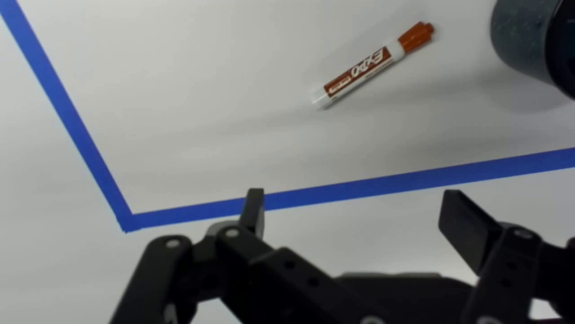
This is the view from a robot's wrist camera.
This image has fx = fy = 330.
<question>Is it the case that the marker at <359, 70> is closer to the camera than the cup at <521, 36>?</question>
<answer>nope</answer>
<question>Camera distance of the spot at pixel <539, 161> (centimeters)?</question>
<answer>approx. 33.8 centimeters</answer>
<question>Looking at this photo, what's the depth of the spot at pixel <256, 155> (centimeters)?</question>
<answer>approx. 35.5 centimeters</answer>
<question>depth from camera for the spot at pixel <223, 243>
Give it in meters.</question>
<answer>approx. 0.110 meters</answer>
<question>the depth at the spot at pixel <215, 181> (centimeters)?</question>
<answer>approx. 37.3 centimeters</answer>
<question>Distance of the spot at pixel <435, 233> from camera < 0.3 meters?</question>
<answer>nope</answer>
